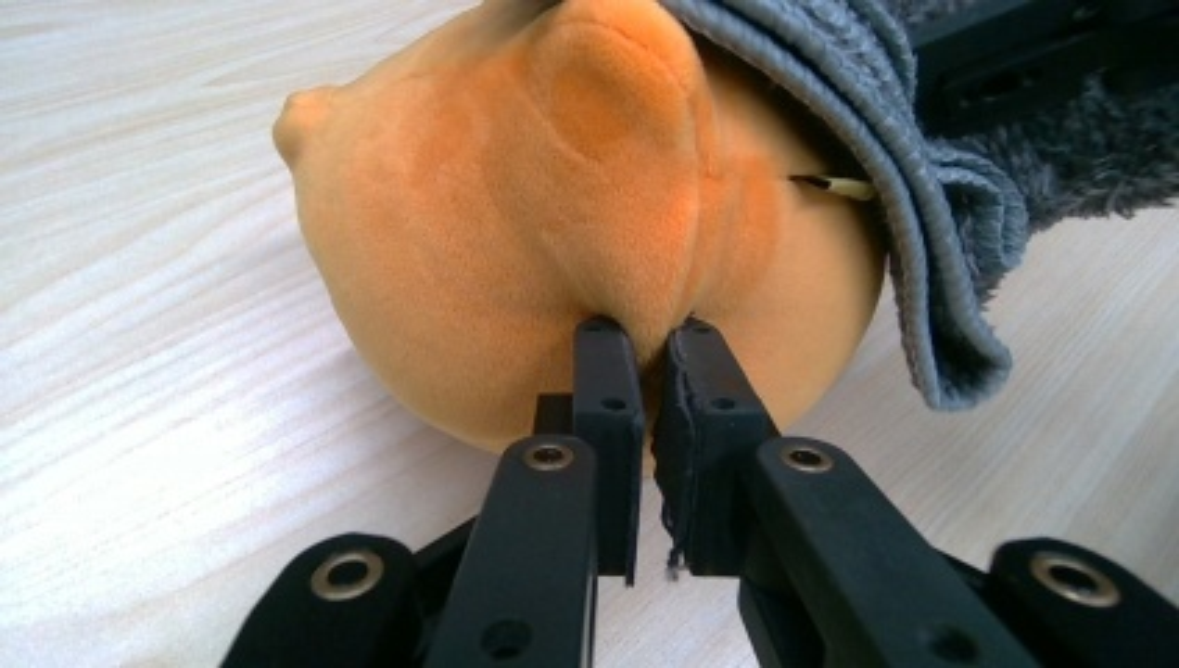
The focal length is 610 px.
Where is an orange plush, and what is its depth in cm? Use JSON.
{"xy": [543, 173], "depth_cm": 9.7}
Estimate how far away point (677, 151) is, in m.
0.10
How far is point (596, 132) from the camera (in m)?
0.09
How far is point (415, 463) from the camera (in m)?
0.17
